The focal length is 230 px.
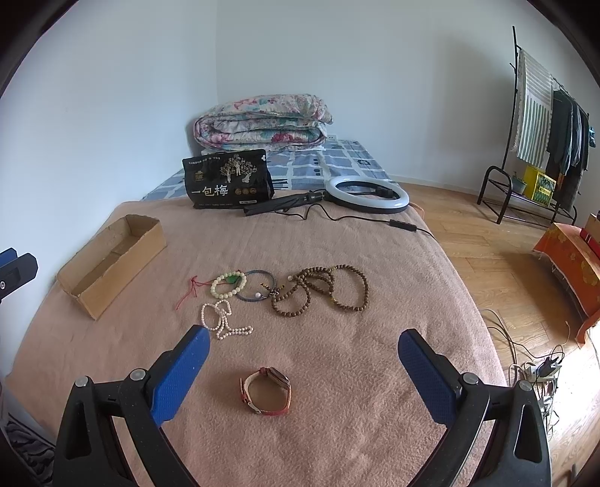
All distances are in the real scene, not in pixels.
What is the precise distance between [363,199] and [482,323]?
1.323ft

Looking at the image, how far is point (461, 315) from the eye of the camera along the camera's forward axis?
0.311 metres

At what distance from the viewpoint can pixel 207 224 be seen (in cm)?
53.2

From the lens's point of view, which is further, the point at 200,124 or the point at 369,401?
the point at 200,124

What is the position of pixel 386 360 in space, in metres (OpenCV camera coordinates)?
(0.109, 0.130, 0.264)

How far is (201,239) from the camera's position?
48.3cm

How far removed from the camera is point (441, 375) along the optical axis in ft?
0.217

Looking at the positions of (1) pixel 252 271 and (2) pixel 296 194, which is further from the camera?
(2) pixel 296 194

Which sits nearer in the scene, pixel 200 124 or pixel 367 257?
pixel 367 257

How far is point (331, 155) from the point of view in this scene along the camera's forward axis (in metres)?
1.110

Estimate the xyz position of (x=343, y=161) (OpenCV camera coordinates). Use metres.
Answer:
(0.201, -0.480, 1.036)

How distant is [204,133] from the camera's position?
3.429 feet

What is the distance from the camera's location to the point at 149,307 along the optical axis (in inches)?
12.91

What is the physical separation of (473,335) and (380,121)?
64.34 inches

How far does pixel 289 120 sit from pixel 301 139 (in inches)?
5.07

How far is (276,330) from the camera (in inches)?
12.14

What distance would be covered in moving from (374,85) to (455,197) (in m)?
1.105
